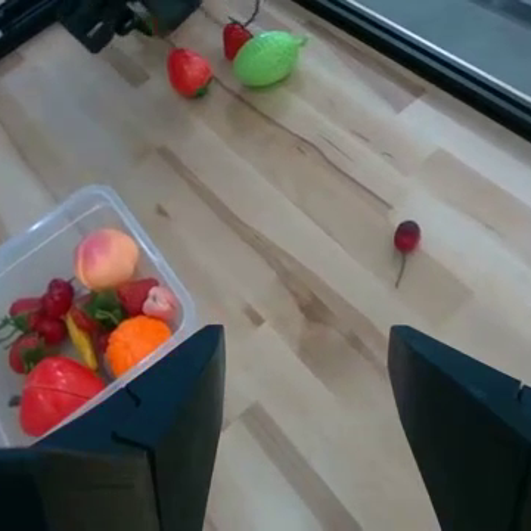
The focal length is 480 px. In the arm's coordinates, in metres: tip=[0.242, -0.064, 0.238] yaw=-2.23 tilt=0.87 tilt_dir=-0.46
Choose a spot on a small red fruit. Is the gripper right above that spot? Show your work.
Small red fruit: pixel (409, 229)
Spot straight below the gripper: (371, 461)
Gap right in the picture: about 0.045 m
Gap up in the picture: about 0.168 m
Picture right, in the arm's axes = (cos(yaw), sin(yaw)) = (cos(-2.23), sin(-2.23)) = (-0.612, -0.790)
Picture up, in the arm's axes = (-sin(yaw), cos(yaw)) = (0.790, -0.612)
Move = gap right * picture right + gap up * picture up = 0.045 * (-0.612, -0.790) + 0.168 * (0.790, -0.612) = (0.105, -0.138) m
Goal = tip + move = (0.242, -0.064) + (0.105, -0.138) = (0.347, -0.202) m
Length of the move = sqrt(0.105^2 + (-0.138)^2) = 0.173 m
Lined up (within 0.02 m)? 0.173 >= 0.02, so no
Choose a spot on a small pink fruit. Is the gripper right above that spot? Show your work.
Small pink fruit: pixel (106, 250)
Spot straight below the gripper: (371, 461)
Gap right in the picture: about -0.196 m
Gap up in the picture: about 0.158 m
Picture right, in the arm's axes = (cos(yaw), sin(yaw)) = (cos(-2.23), sin(-2.23)) = (-0.612, -0.790)
Picture up, in the arm's axes = (-sin(yaw), cos(yaw)) = (0.790, -0.612)
Move = gap right * picture right + gap up * picture up = -0.196 * (-0.612, -0.790) + 0.158 * (0.790, -0.612) = (0.245, 0.058) m
Goal = tip + move = (0.242, -0.064) + (0.245, 0.058) = (0.487, -0.006) m
Length of the move = sqrt(0.245^2 + 0.058^2) = 0.252 m
Lined up (within 0.02 m)? 0.252 >= 0.02, so no
